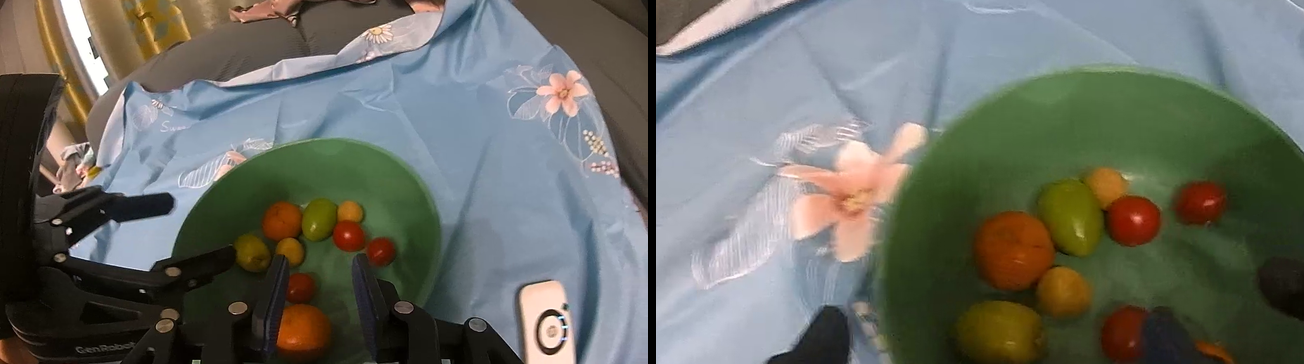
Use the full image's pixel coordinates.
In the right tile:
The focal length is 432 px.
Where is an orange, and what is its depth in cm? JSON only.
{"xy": [1013, 250], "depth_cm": 21.4}
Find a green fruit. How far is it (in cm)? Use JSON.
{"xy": [1072, 217], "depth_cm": 22.6}
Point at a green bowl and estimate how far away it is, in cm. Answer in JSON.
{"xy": [1072, 76], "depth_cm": 21.9}
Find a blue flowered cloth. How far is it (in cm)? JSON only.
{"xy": [719, 160], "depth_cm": 31.4}
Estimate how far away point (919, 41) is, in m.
0.342
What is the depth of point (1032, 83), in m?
0.216
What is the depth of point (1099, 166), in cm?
25.0
